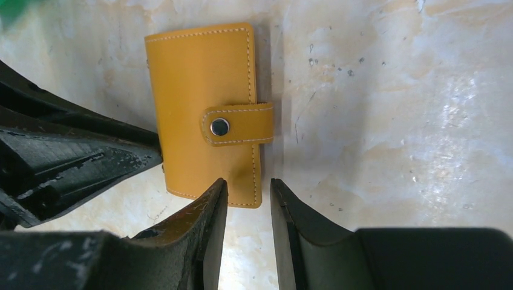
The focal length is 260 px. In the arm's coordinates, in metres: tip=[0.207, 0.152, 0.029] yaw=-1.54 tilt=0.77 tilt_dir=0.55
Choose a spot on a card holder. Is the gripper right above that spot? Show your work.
Card holder: pixel (214, 122)
Going straight down, the gripper lands at: (253, 180)
Error right in the picture ≈ -0.017 m
Error up in the picture ≈ 0.035 m
Picture right, in the arm's axes = (cos(yaw), sin(yaw)) = (cos(-1.54), sin(-1.54)) = (0.031, -1.000)
Picture up, in the arm's axes = (-sin(yaw), cos(yaw)) = (1.000, 0.031)
Move = error right × picture right + error up × picture up = -0.017 × (0.031, -1.000) + 0.035 × (1.000, 0.031) = (0.034, 0.018) m
Goal = tip + move = (0.207, 0.152) + (0.034, 0.018) = (0.241, 0.170) m
Distance to move = √(0.034² + 0.018²) = 0.038 m
Lined up (within 0.02 m)? 0.038 ≥ 0.02, so no
